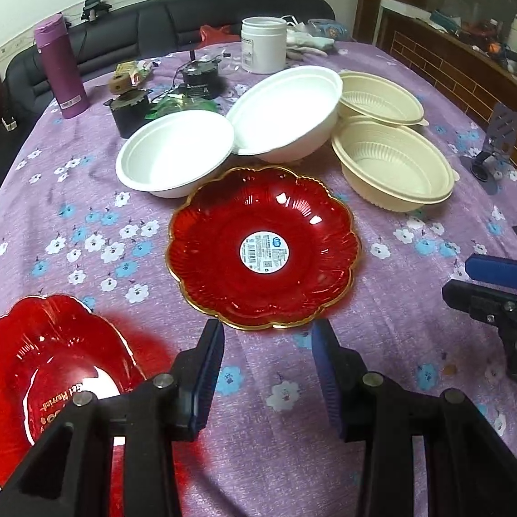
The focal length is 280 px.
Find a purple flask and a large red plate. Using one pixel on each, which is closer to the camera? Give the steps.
Purple flask: at (69, 76), depth ≈ 34.5 cm
Large red plate: at (248, 215), depth ≈ 27.6 cm
Compare the depths: 27.6 < 34.5
Closer: large red plate
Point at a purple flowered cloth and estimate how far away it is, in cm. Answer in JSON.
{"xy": [64, 227], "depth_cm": 26.6}
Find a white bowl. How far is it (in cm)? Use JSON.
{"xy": [177, 151], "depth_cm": 30.9}
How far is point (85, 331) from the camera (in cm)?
17.3
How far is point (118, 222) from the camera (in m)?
0.27
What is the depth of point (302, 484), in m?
0.15
